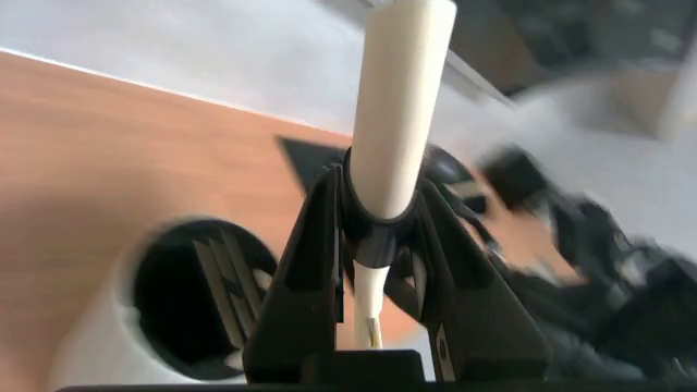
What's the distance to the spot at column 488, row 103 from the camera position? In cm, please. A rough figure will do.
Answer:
about 124 centimeters
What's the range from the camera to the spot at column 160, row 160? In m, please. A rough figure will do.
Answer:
about 0.57 meters
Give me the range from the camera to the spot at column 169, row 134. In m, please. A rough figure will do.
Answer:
about 0.61 meters
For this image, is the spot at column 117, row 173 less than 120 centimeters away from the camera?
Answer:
yes
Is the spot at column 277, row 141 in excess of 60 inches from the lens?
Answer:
no
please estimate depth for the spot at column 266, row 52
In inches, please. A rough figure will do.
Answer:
about 30 inches
